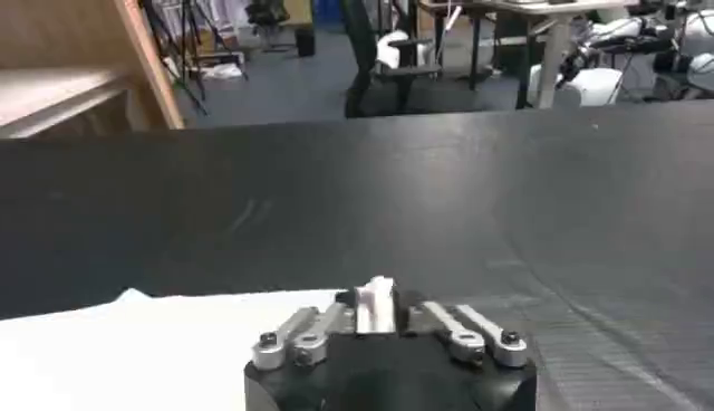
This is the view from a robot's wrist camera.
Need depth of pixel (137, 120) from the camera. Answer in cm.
Approx. 111.1 cm
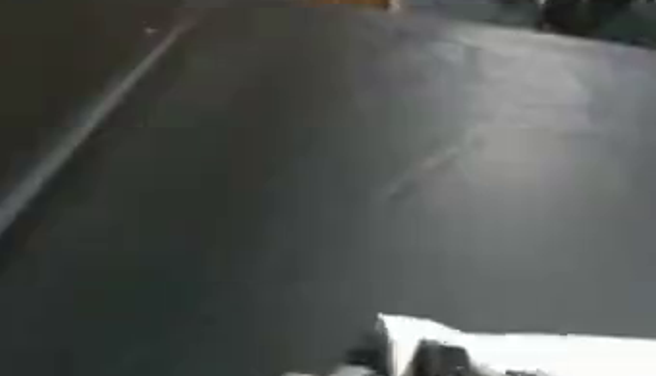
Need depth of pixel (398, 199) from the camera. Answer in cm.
Approx. 31.7 cm
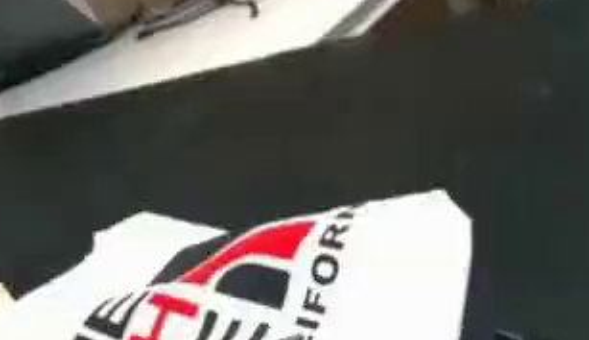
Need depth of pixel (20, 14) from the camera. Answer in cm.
Approx. 148.7 cm
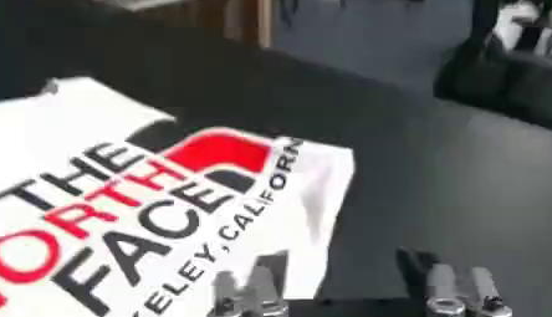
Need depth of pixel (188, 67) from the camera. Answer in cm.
Approx. 50.5 cm
